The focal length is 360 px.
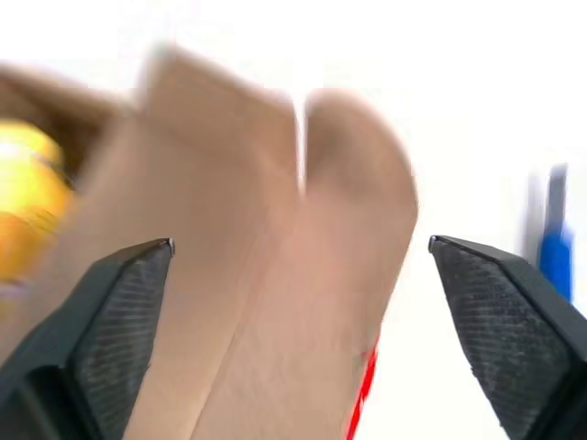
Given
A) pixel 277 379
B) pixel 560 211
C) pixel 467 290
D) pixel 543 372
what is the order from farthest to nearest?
pixel 560 211
pixel 277 379
pixel 467 290
pixel 543 372

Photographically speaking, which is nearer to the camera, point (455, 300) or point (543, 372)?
point (543, 372)

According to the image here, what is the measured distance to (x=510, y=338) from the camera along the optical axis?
0.069 m

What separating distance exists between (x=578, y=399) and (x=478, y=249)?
35 mm

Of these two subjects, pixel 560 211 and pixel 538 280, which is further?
pixel 560 211

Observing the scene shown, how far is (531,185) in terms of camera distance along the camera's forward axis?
19.5 cm

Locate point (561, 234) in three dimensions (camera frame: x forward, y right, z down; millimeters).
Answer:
(184, 142, 8)

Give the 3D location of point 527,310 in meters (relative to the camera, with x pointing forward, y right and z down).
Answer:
(0.065, 0.044, 0.017)

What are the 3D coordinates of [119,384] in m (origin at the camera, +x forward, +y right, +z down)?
(0.068, -0.032, 0.032)

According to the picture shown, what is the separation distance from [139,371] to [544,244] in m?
0.198

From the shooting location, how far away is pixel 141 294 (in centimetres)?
8.1

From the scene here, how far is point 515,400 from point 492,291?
0.021 m

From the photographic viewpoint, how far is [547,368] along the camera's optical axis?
2.38 inches

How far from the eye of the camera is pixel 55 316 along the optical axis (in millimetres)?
62

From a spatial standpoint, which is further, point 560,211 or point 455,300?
point 560,211

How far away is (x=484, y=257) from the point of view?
0.079 meters

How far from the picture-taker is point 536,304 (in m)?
0.064

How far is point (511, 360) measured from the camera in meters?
0.069

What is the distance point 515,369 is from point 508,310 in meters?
0.011

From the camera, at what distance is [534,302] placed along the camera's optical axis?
0.064 meters

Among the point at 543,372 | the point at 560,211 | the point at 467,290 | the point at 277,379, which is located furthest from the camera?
the point at 560,211

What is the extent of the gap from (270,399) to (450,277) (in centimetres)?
8.3

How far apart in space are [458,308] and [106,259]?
0.084 metres
